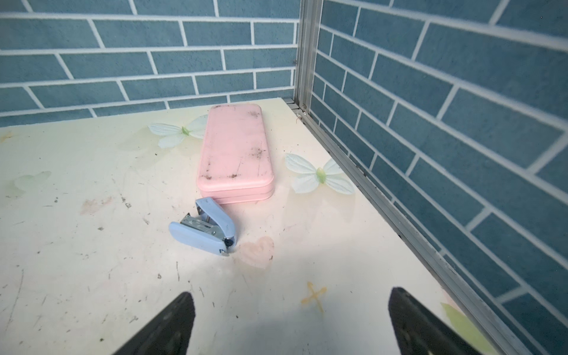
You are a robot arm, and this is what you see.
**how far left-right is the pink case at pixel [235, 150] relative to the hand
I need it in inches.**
Left by 2.6 in

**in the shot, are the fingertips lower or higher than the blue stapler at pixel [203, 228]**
Lower

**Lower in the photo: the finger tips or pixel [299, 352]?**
Pixel [299, 352]

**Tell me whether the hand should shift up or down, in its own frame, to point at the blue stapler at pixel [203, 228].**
Down

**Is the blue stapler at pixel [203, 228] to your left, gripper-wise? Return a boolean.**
True

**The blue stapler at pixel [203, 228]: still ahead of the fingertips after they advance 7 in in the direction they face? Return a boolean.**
False

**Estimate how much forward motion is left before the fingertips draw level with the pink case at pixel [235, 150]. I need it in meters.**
Roughly 0.195 m

